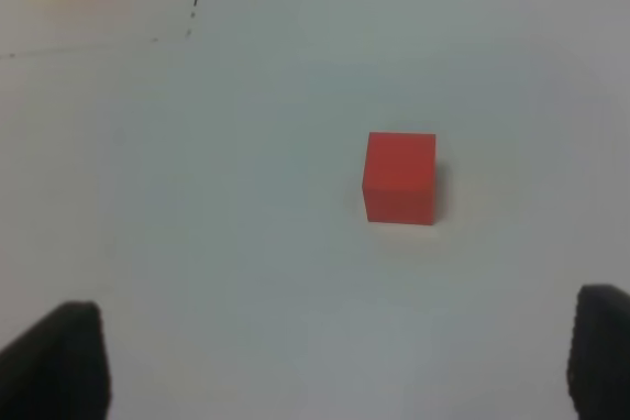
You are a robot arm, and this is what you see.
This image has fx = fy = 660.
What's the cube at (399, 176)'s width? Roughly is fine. 4 centimeters.
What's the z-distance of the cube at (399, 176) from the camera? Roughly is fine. 37 centimeters.
